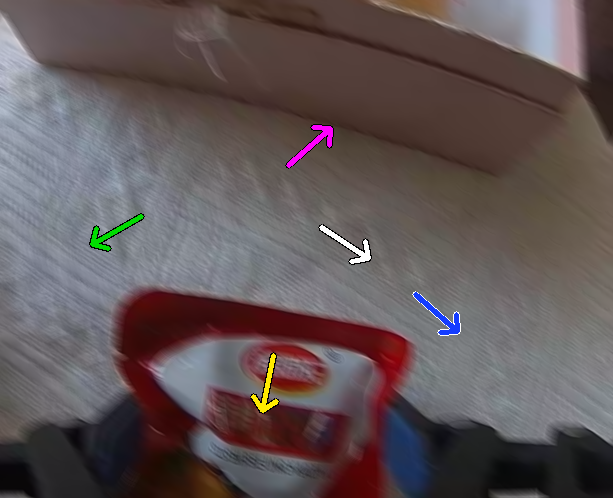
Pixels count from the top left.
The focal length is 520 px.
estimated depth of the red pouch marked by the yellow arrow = 122 mm
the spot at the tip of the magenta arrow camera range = 197 mm
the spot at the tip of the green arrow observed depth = 176 mm
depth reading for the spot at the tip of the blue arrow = 182 mm
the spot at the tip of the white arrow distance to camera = 185 mm
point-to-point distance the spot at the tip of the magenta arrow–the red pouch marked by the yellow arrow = 115 mm
